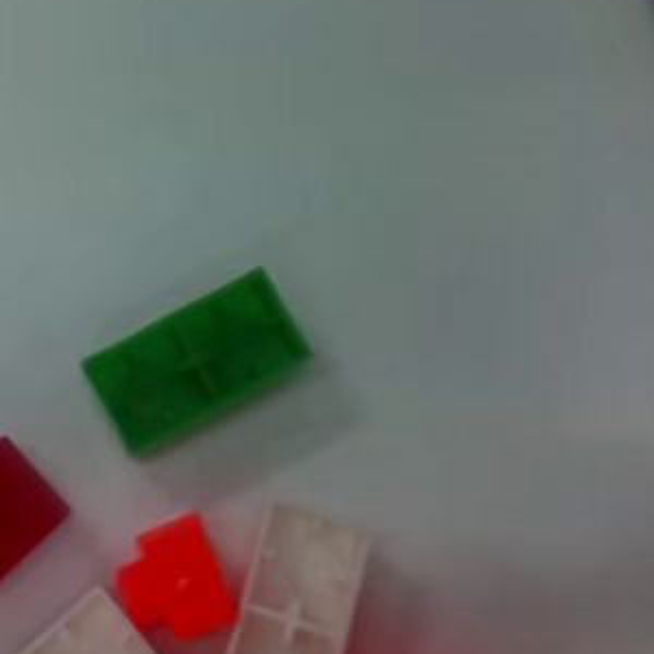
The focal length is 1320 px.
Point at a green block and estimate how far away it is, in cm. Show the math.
Pixel: (219, 352)
Endpoints: (107, 411), (288, 315)
Size in pixels = √((288 − 107)² + (411 − 315)²) = 205 px
True size ≈ 3.2 cm
Distance from the camera = focal length × true size ÷ size in pixels = 1320 × 3.2 ÷ 205 = 20.6 cm
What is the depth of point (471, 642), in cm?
19.9
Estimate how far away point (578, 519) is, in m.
0.205
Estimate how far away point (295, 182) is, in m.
0.217
